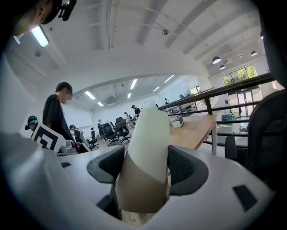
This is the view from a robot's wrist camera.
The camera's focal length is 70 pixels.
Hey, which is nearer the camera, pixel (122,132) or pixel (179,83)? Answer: pixel (122,132)
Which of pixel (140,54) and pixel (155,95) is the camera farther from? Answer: pixel (155,95)
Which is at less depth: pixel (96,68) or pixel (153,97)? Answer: pixel (96,68)
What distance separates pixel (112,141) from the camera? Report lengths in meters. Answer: 3.35 m
